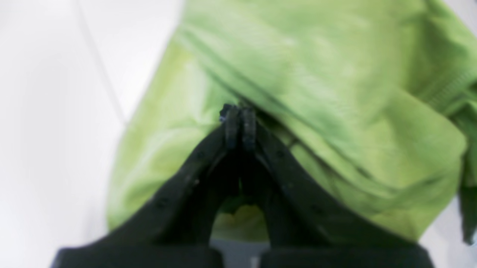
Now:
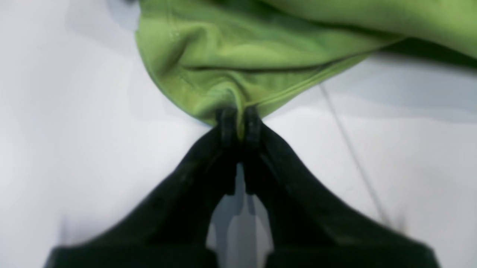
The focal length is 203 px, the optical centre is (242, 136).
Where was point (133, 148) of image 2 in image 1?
out of view
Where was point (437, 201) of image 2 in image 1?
out of view
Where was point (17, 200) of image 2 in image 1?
out of view
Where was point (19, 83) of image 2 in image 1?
out of view
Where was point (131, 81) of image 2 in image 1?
out of view
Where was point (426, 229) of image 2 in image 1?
out of view
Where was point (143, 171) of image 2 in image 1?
out of view
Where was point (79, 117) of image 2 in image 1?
out of view
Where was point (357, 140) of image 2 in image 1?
out of view
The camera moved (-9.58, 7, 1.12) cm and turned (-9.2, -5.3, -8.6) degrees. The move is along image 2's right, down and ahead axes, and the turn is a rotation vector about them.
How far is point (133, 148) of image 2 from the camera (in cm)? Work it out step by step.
Match in image 1: out of view, so can't triangulate
Depth ≈ 11.9 cm
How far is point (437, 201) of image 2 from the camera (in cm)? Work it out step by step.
Match in image 1: out of view, so can't triangulate
Depth ≈ 10.8 cm
